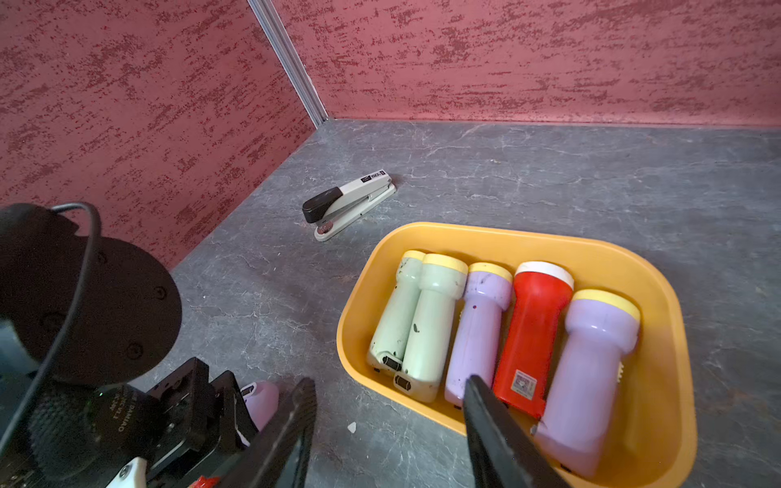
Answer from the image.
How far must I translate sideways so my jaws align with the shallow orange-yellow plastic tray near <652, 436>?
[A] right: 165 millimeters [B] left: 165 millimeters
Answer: A
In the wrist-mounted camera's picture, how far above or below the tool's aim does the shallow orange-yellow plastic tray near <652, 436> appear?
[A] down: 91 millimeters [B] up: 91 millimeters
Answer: A
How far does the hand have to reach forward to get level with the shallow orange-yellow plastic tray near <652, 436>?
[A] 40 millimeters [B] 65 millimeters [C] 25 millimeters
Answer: A
